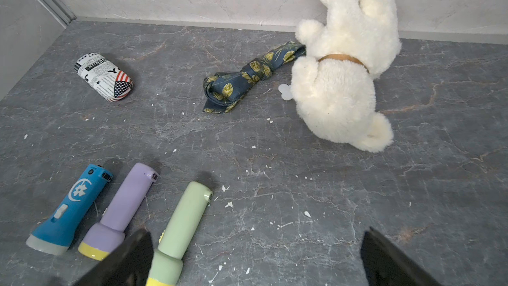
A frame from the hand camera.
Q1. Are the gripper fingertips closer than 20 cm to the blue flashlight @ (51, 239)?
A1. No

